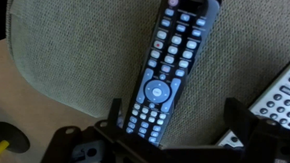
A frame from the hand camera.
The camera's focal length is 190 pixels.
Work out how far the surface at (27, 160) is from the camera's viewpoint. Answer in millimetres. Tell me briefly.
The camera depth at the surface at (27, 160) is 1831 millimetres.
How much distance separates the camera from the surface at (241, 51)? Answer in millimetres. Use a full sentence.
By my estimate, the surface at (241, 51) is 202 millimetres from the camera.
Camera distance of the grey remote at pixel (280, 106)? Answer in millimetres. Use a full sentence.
The distance from the camera to the grey remote at pixel (280, 106) comes out to 184 millimetres.
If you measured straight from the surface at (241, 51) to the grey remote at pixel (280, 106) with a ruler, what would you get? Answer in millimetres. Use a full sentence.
A straight line from the surface at (241, 51) to the grey remote at pixel (280, 106) would be 63 millimetres long.
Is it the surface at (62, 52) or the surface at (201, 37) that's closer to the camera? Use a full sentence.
For the surface at (62, 52) versus the surface at (201, 37), closer to the camera is the surface at (201, 37).
